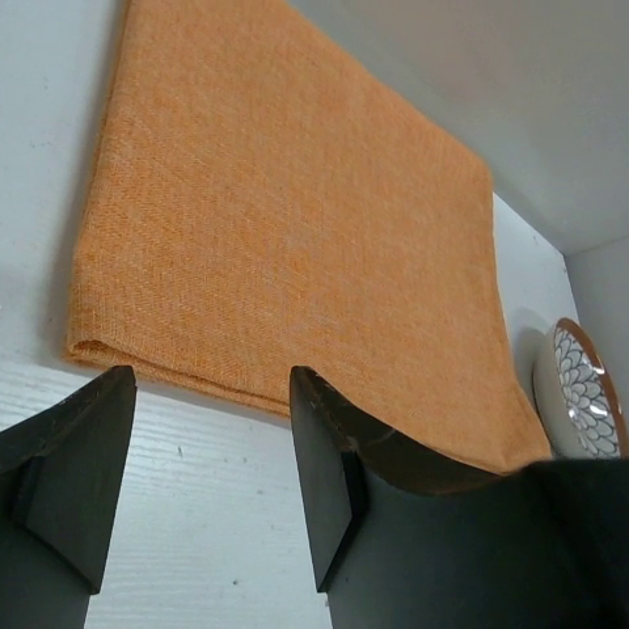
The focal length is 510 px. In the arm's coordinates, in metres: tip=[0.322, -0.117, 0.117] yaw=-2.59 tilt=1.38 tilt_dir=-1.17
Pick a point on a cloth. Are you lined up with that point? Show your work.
Cloth: at (283, 219)
Going straight down, the gripper lands at: (74, 441)
Offset right in the picture ≈ 0.125 m
Offset up in the picture ≈ 0.169 m
Picture right, in the arm's axes = (cos(yaw), sin(yaw)) = (cos(-2.59), sin(-2.59)) = (-0.852, -0.524)
Picture up, in the arm's axes = (-sin(yaw), cos(yaw)) = (0.524, -0.852)
Move = offset right × picture right + offset up × picture up = 0.125 × (-0.852, -0.524) + 0.169 × (0.524, -0.852) = (-0.018, -0.209) m
Goal = tip + move = (0.322, -0.117) + (-0.018, -0.209) = (0.304, -0.326) m
Distance to move = √((-0.018)² + (-0.209)²) = 0.210 m
Lined up (within 0.02 m)? 0.210 ≥ 0.02, so no
